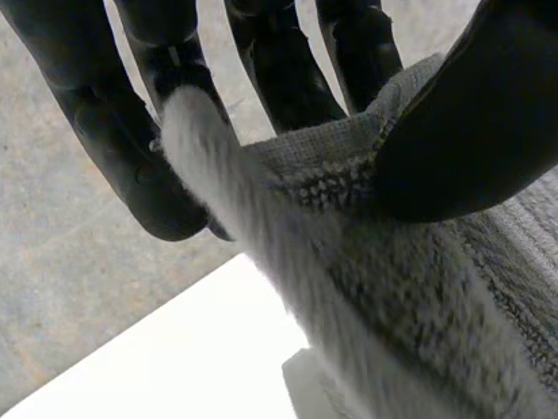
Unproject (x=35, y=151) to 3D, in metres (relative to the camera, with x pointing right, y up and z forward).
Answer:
(-0.236, 0.056, 0.545)

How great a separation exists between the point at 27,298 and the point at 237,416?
34.0cm

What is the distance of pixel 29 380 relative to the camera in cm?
56.2

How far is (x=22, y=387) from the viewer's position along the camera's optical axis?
0.56 m

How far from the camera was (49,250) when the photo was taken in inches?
21.93

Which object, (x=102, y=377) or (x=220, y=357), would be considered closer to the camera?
(x=220, y=357)

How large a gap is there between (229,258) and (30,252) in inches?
7.95

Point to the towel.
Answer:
(541, 362)

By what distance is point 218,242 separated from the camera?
60.7 centimetres

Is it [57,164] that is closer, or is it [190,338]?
[190,338]

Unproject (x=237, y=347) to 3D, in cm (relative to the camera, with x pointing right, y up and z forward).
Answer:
(-3.0, -10.2, 39.1)

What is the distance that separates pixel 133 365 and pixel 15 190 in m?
0.21

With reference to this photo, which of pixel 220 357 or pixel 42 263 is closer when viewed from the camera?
pixel 220 357

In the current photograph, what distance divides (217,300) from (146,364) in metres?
0.09

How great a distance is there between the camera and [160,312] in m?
0.57

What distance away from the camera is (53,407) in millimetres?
492

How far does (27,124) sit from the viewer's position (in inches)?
21.30

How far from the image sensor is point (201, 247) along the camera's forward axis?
0.60m
